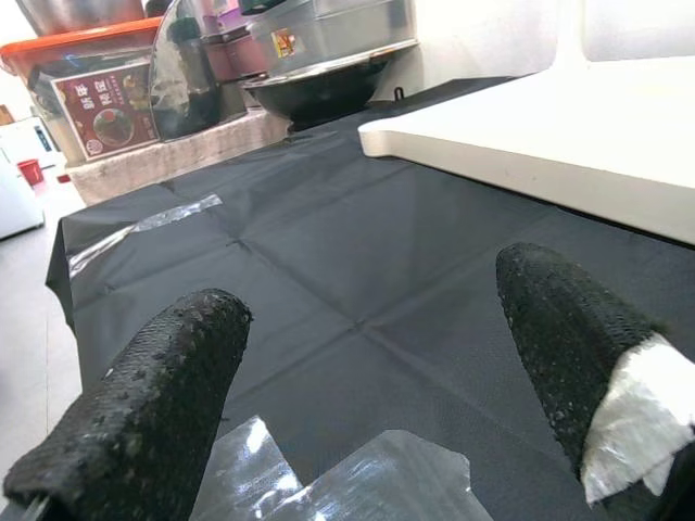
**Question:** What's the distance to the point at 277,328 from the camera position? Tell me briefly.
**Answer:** The camera is 260 millimeters from the point at 277,328.

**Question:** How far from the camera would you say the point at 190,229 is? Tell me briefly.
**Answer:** Depth: 447 millimeters.

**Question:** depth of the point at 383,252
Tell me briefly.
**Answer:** Depth: 320 millimeters.

